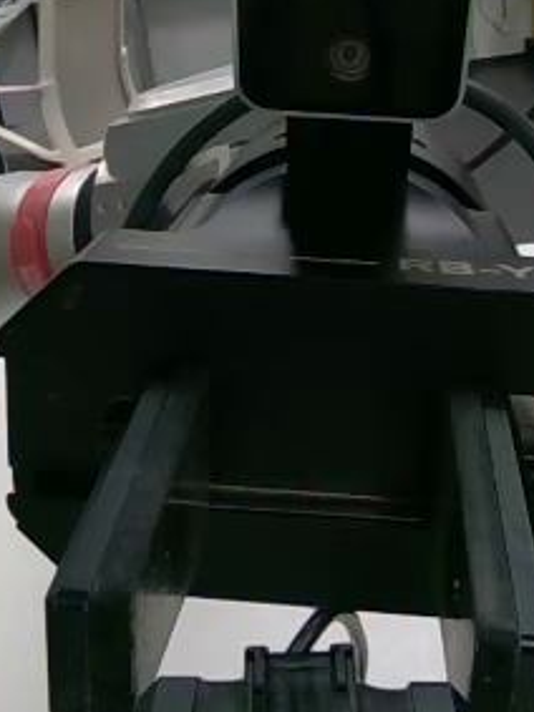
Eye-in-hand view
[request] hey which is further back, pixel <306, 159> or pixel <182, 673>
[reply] Farther: pixel <182, 673>
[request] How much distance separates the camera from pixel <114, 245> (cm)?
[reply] About 17.7 cm from the camera.
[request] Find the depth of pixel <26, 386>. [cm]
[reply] 17.8 cm, roughly.
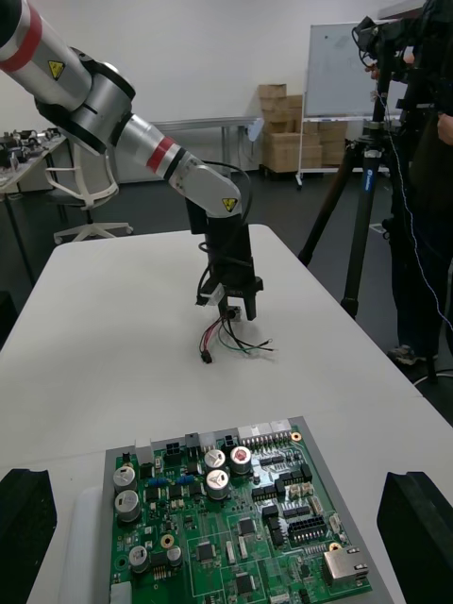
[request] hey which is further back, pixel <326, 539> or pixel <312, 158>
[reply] Farther: pixel <312, 158>
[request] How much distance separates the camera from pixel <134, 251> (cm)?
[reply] About 115.2 cm from the camera.
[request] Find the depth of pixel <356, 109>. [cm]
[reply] 421.0 cm, roughly.
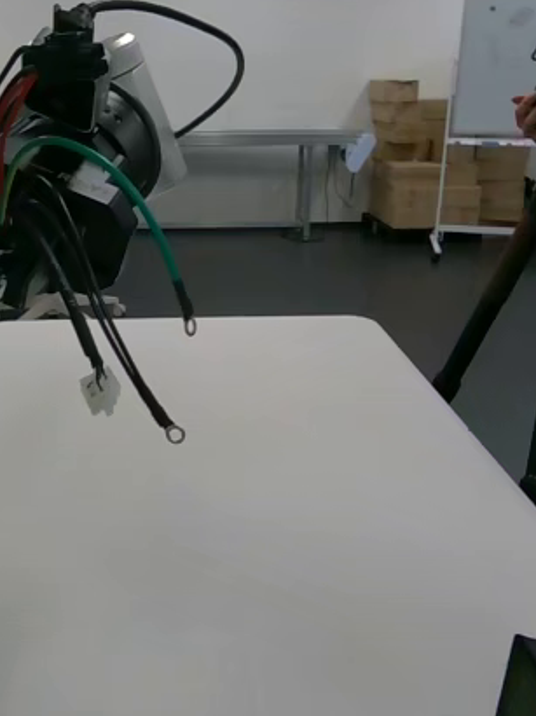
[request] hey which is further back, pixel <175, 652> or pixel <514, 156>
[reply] Farther: pixel <514, 156>
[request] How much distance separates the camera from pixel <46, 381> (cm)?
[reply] About 98.4 cm from the camera.
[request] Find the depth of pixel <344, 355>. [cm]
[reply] 112.9 cm, roughly.
